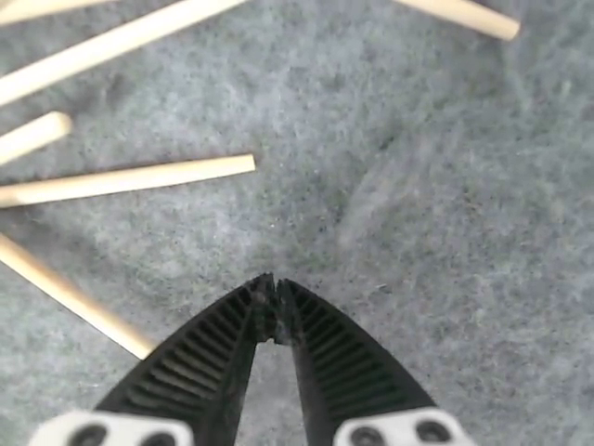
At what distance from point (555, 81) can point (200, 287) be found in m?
0.115

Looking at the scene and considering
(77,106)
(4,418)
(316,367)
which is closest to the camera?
(316,367)

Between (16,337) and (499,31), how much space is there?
0.164m

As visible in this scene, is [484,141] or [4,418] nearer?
[484,141]

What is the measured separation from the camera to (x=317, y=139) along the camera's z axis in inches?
4.58

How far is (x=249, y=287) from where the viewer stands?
116mm

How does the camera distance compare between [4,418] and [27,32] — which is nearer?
[27,32]

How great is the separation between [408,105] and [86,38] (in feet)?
0.282

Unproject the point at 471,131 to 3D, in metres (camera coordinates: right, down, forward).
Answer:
(0.046, -0.025, 0.115)

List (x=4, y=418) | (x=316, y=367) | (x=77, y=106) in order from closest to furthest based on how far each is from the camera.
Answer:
(x=316, y=367) → (x=77, y=106) → (x=4, y=418)

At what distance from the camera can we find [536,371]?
13.5cm

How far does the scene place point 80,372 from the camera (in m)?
0.133

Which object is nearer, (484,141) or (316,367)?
(316,367)

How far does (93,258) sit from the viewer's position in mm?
124

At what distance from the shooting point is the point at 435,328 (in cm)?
13.0

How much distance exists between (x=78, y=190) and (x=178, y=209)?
0.088ft

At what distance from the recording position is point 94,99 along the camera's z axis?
0.368 feet

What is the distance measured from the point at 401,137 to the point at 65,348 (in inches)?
4.72

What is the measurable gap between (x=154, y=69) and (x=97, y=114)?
0.065ft

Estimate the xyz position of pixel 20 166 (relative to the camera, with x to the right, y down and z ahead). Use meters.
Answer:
(-0.079, -0.016, 0.116)

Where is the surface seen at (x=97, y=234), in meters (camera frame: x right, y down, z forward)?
(-0.060, 0.003, 0.122)

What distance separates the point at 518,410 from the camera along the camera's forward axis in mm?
138

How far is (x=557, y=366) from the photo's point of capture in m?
0.134
